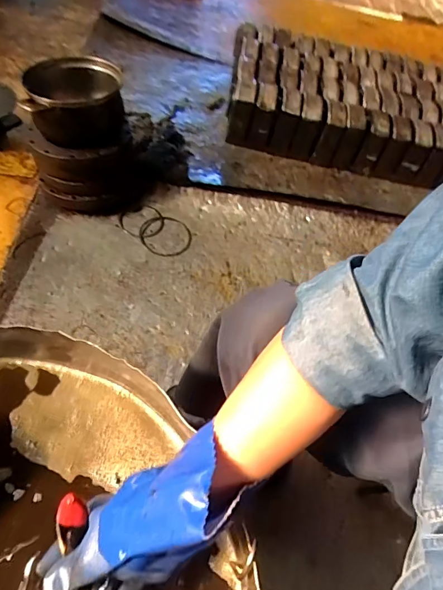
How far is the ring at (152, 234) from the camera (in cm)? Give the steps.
Endpoints: (138, 236), (192, 236)
Real span ≈ 14.0 cm
Span in the image = 192 - 138 = 54 px
Focal length ≈ 420 px
Depth = focal length · real span / span in the image = 420 · 14.0 / 54 = 108.9 cm
